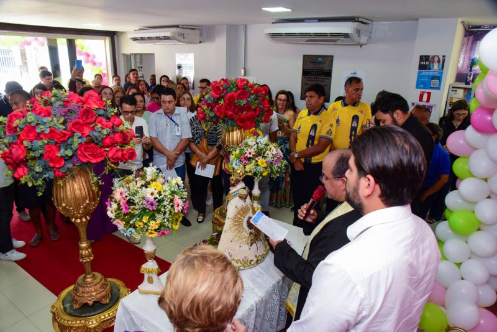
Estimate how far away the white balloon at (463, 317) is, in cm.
221.1
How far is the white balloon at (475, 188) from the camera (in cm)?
231.1
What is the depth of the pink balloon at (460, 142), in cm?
251.8
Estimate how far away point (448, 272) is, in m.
2.37
